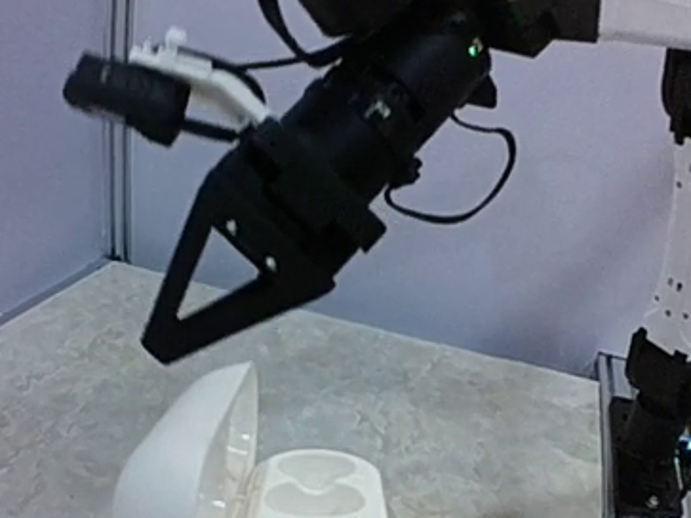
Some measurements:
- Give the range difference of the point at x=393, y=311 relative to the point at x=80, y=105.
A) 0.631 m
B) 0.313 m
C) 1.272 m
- A)
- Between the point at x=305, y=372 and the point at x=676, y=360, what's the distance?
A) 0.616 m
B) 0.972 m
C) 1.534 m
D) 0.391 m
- D)
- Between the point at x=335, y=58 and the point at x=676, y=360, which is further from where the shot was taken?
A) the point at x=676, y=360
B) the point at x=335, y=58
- A)
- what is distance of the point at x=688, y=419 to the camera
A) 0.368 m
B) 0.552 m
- B)
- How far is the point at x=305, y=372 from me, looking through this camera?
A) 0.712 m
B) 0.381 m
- A)
